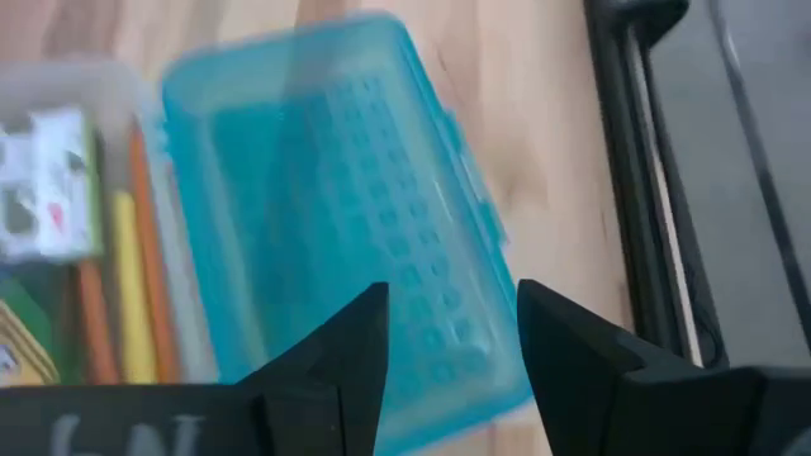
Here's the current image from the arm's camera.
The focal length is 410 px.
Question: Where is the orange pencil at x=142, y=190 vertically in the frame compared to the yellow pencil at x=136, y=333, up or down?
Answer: Up.

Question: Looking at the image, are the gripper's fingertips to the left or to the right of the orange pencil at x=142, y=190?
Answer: Right.

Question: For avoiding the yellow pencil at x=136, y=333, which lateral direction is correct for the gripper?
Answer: Right.

